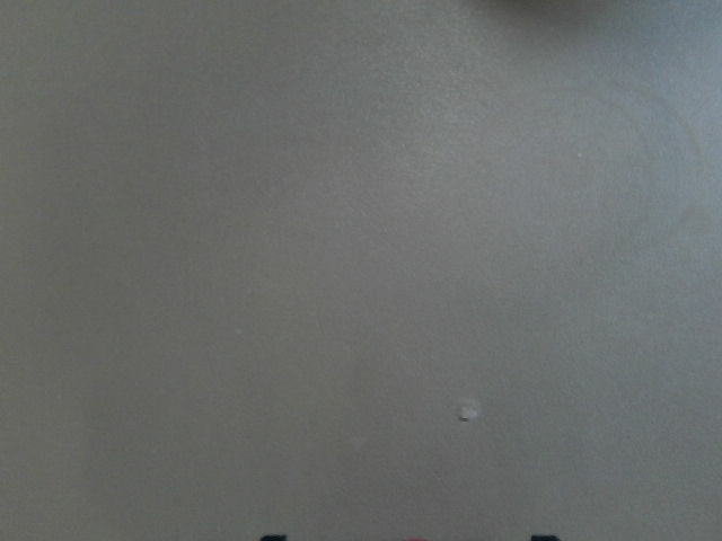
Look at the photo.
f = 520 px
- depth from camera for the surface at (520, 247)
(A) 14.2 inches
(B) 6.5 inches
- B
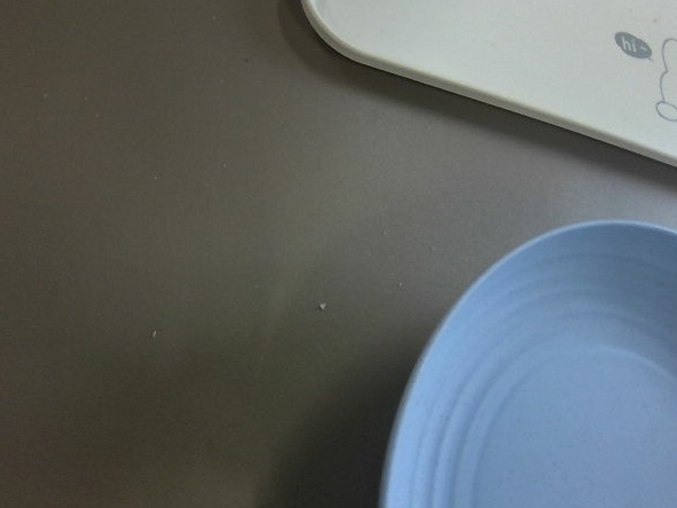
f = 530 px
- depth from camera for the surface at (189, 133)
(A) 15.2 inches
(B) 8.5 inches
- B
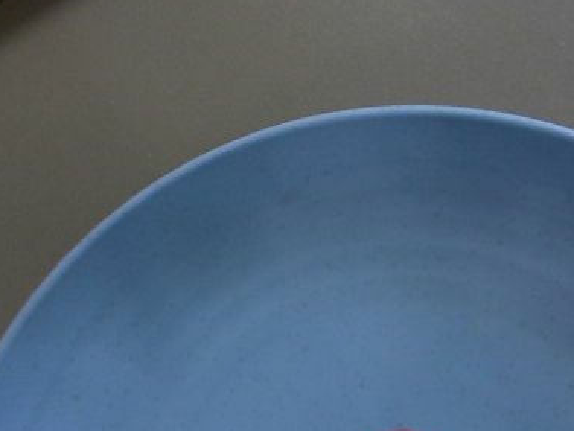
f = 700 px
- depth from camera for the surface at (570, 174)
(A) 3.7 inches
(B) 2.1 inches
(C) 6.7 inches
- C
